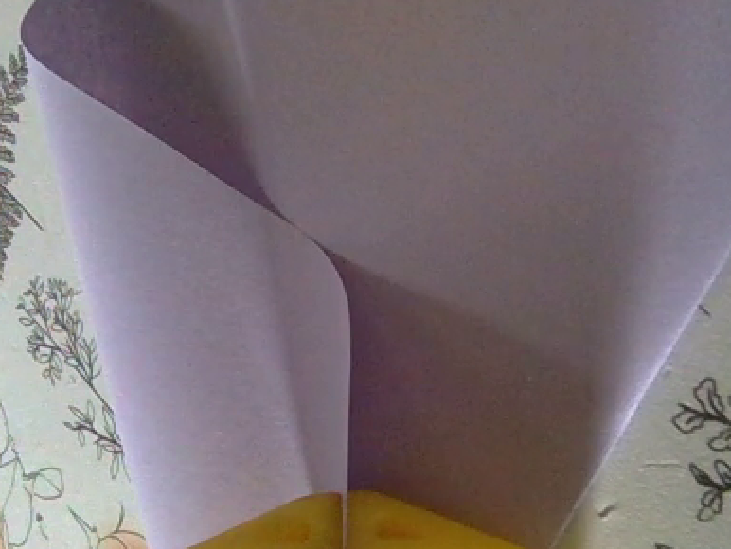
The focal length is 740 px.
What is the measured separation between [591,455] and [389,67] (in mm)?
48

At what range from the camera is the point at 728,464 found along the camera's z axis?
0.073 meters

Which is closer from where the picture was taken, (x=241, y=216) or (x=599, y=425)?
(x=599, y=425)

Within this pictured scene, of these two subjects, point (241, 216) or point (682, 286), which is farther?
point (241, 216)

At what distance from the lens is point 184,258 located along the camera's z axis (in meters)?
0.105

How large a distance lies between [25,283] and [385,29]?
0.272 feet

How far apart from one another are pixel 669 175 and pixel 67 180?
9.2cm

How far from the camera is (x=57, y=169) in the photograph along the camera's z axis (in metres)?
0.121

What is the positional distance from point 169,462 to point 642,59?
8.6 centimetres

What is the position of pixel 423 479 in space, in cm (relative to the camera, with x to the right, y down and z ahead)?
(0.7, 2.4, 9.0)

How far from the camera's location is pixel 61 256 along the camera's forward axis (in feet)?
0.404

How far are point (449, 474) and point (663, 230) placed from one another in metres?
0.037

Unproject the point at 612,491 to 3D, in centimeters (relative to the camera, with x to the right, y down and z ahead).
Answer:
(2.6, 2.3, 7.9)

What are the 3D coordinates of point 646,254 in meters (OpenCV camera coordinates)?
(0.028, -0.002, 0.074)

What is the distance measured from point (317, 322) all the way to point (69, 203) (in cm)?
5.3

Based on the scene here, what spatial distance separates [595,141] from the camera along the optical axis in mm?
74

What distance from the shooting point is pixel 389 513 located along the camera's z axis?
8.4cm

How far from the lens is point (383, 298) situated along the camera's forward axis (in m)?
0.089

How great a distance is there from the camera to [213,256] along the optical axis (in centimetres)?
10.2

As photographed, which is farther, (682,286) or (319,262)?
(319,262)

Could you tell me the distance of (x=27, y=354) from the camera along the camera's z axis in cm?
13.1
